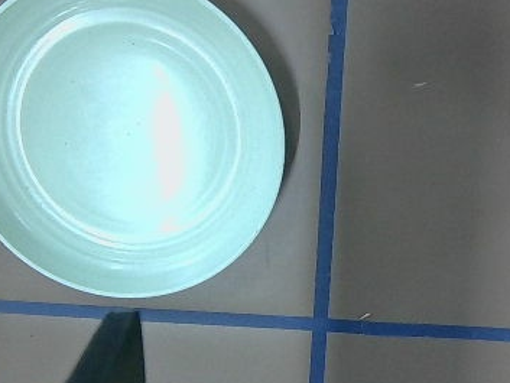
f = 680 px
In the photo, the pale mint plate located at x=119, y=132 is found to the left of the gripper.
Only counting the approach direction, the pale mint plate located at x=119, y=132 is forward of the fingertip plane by 25 cm.
